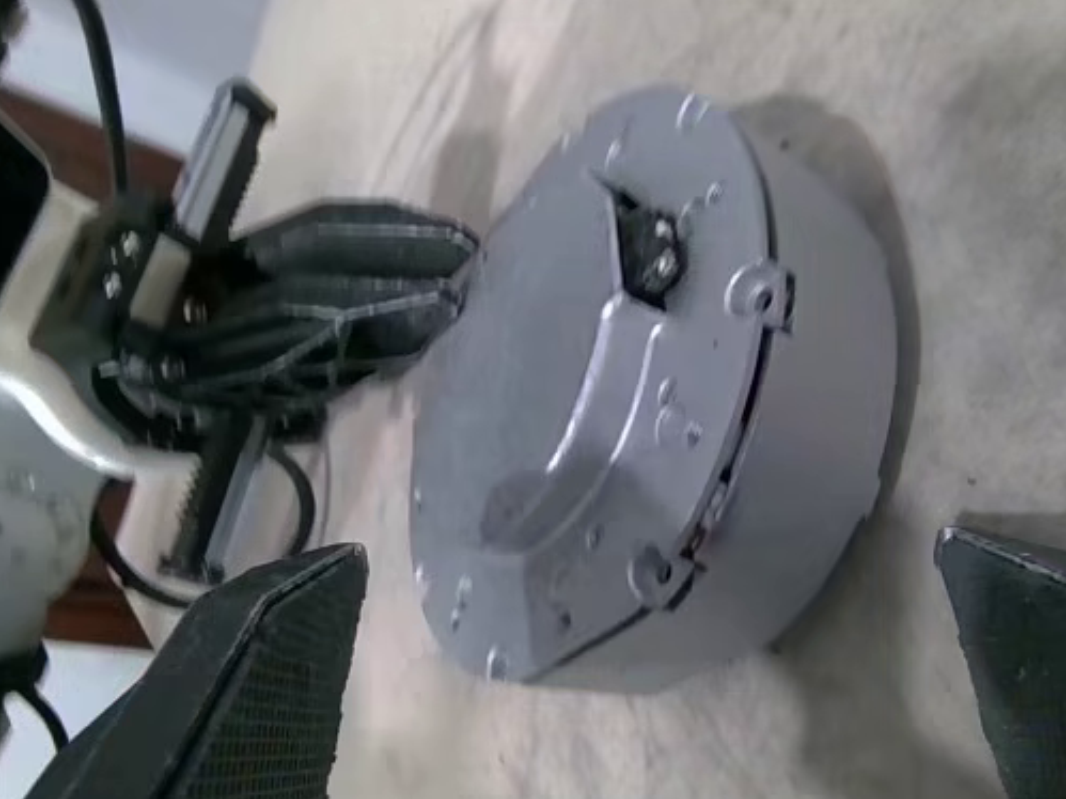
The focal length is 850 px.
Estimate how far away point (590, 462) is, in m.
0.107
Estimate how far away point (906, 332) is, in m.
0.118
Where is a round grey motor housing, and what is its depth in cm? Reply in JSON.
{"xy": [661, 381], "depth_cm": 10.1}
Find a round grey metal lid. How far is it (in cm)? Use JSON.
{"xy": [579, 421], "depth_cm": 10.6}
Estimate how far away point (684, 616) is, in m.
0.101
